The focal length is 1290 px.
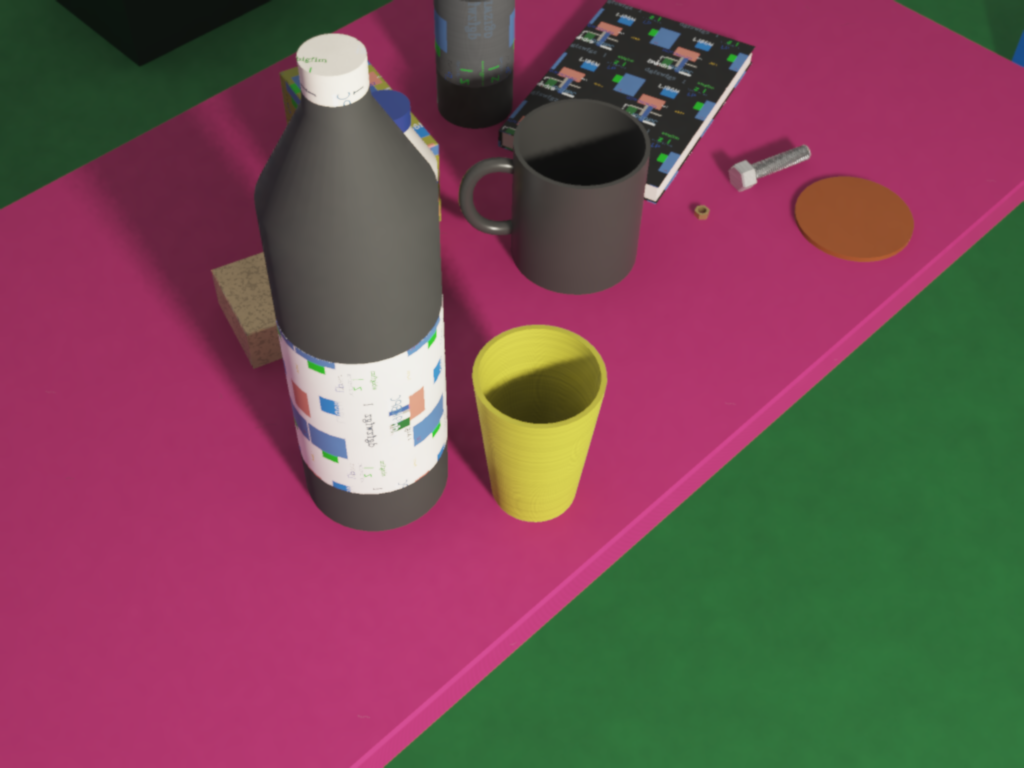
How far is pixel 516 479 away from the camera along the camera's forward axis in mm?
737

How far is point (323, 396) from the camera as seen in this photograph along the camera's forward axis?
0.68m

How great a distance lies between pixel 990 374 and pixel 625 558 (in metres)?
0.64

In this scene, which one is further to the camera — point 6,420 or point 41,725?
point 6,420

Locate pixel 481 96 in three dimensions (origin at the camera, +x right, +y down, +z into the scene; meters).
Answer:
(-0.023, -0.219, 0.981)

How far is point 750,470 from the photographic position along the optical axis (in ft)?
5.79

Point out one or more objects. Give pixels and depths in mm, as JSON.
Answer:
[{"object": "cup", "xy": [537, 393], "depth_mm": 767}, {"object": "bottle", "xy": [357, 295], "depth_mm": 611}]

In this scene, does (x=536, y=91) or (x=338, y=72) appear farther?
(x=536, y=91)

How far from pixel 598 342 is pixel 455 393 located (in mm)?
105

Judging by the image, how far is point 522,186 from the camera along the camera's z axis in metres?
0.85

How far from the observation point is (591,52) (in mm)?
1042

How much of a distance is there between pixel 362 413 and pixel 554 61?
48.6cm

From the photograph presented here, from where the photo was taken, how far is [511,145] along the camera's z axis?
0.99 metres

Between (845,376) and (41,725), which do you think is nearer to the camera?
(41,725)

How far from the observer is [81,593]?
2.428ft

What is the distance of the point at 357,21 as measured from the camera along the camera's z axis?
3.578ft

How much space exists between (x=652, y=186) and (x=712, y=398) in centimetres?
19.0

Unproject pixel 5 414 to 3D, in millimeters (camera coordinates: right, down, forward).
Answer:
(-323, 19, 820)
